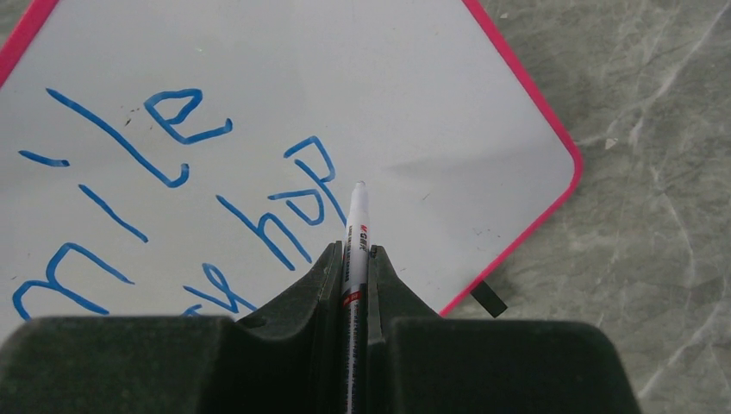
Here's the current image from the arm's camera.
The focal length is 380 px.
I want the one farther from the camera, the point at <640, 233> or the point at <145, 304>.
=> point at <640, 233>
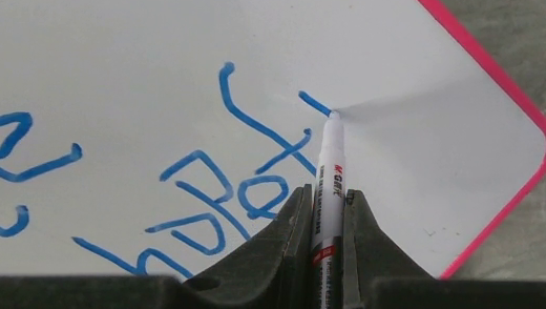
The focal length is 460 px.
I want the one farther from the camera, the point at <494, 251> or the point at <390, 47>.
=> point at <494, 251>
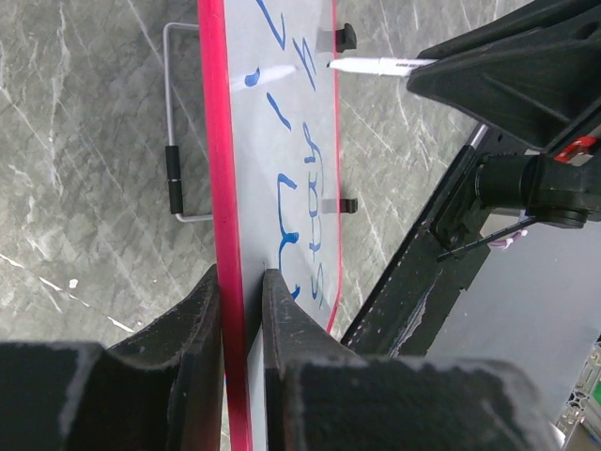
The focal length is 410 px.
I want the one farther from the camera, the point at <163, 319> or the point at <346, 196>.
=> point at <346, 196>
